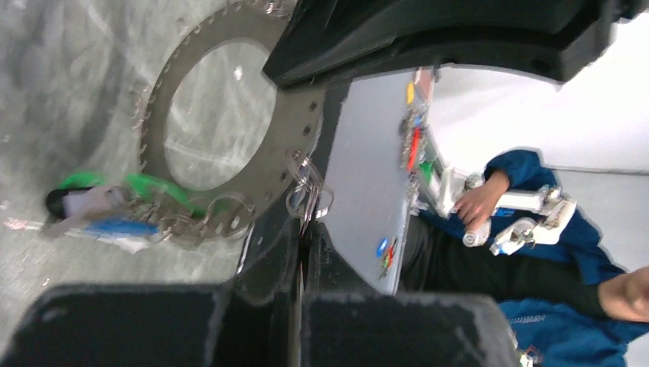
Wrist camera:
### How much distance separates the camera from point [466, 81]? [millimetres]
1481

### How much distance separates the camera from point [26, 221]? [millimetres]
188

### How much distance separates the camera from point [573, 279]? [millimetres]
880

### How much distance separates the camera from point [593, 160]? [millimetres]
1958

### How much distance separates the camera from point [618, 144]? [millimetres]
1738

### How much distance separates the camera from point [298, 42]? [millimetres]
145

